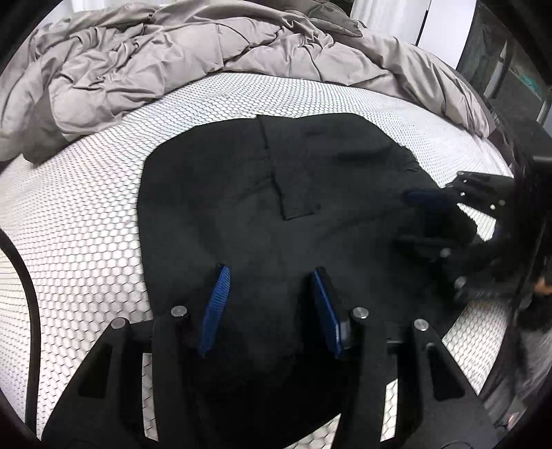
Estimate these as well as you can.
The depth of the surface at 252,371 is 0.090 meters.
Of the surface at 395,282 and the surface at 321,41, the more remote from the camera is the surface at 321,41.
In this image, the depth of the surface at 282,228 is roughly 0.140 meters.
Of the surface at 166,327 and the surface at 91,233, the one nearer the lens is the surface at 166,327.
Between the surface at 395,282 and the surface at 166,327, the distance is 0.141 meters.
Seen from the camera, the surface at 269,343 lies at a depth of 0.099 meters.
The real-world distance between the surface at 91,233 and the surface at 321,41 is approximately 0.621 meters.
